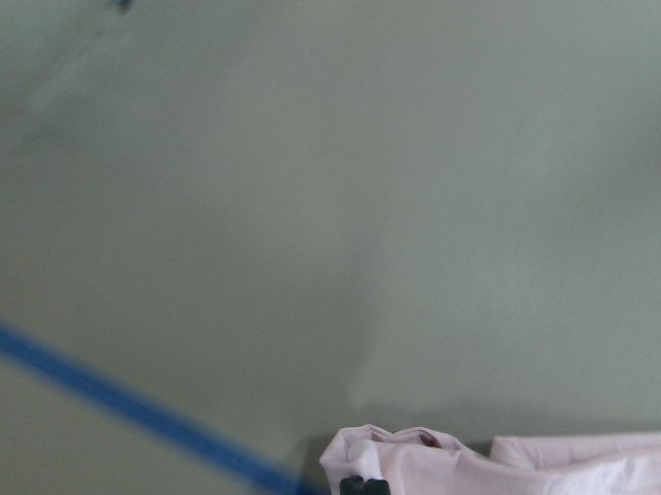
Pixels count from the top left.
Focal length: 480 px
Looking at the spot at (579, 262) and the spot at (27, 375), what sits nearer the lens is the spot at (27, 375).
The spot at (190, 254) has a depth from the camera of 0.203 m.
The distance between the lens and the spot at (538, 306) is 0.225 m.
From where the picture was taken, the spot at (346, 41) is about 0.248 m away.
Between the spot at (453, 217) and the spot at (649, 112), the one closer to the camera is the spot at (453, 217).
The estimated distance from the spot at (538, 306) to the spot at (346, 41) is 0.163 m.
